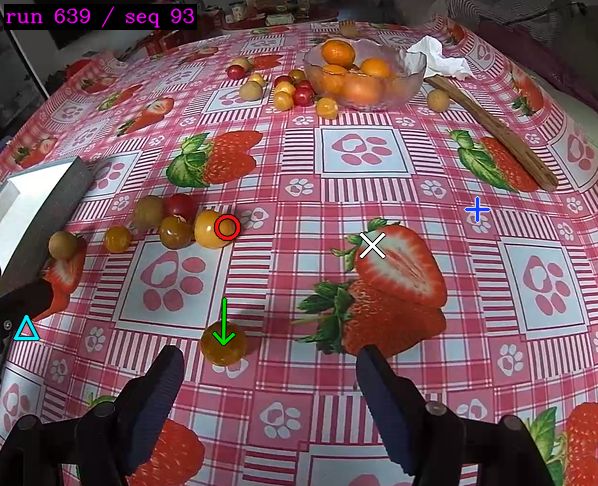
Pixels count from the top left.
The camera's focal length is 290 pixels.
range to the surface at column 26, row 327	15.7 centimeters.
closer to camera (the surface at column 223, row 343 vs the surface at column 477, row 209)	The surface at column 223, row 343.
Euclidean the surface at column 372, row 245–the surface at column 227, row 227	8.8 centimeters.
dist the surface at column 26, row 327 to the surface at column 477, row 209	36.8 centimeters.
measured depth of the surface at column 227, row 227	17.2 centimeters.
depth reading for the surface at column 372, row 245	17.4 centimeters.
